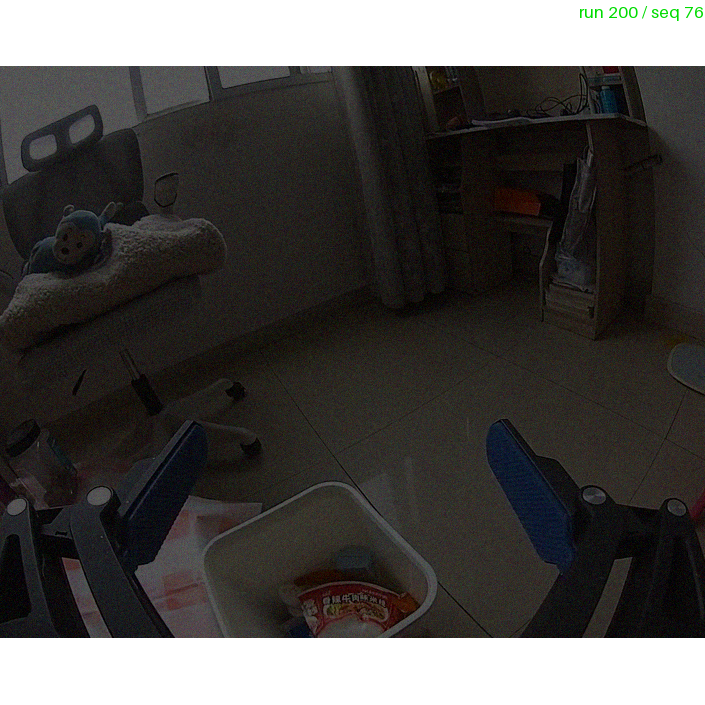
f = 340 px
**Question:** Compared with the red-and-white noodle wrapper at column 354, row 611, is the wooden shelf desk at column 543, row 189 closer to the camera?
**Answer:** No

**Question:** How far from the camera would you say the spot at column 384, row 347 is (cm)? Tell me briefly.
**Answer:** The camera is 124.0 centimeters from the spot at column 384, row 347.

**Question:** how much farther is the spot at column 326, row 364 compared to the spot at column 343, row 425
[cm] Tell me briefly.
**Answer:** Just about 30.3 centimeters.

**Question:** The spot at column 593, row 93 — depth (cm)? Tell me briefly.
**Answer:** Depth: 65.7 centimeters.

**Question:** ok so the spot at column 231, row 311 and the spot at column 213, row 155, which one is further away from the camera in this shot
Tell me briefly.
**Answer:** The spot at column 231, row 311 lies farther out.

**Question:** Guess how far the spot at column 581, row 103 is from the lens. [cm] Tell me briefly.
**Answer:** It's about 80.3 centimeters away.

